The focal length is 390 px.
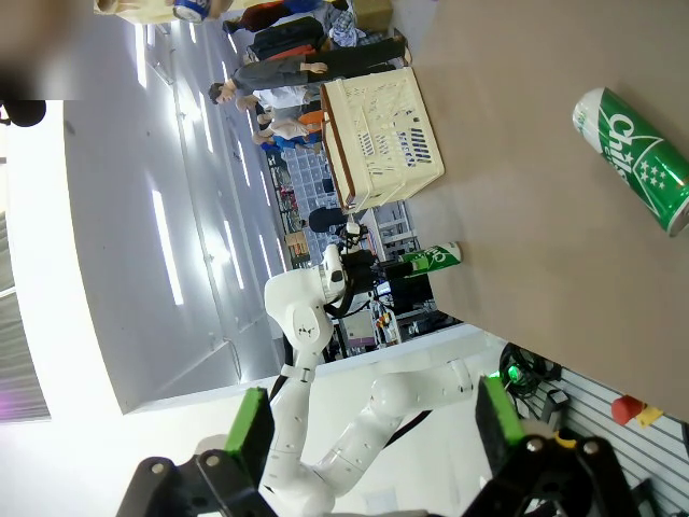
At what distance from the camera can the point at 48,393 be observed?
6.645 ft

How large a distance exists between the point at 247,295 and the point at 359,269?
437.6 centimetres

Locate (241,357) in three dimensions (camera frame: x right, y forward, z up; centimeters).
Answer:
(-125.3, 432.7, -104.1)

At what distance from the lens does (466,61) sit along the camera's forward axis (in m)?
0.504

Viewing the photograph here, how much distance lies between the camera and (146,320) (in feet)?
8.882

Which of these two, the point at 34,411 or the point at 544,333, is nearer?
the point at 544,333

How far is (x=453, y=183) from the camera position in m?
0.727

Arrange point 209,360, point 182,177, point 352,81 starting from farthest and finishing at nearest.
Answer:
1. point 182,177
2. point 209,360
3. point 352,81

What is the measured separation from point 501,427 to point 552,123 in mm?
370

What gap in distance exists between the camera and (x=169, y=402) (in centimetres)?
217.9

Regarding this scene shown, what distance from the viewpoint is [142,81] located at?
3376mm

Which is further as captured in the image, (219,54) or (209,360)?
(219,54)

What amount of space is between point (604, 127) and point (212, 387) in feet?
12.403

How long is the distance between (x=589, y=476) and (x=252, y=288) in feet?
17.491

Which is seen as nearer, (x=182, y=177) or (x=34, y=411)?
(x=34, y=411)

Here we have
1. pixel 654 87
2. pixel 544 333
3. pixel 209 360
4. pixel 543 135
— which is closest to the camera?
pixel 654 87

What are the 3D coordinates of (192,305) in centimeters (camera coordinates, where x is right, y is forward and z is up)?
(-153.7, 358.5, -37.2)

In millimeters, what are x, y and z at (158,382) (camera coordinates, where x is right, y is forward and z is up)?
(-1436, 2609, -870)

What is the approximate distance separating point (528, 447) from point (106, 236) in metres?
2.952

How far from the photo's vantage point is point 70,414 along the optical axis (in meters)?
2.035

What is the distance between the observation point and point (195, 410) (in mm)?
2041

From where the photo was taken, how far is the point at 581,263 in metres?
0.375

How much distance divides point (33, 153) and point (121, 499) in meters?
2.474
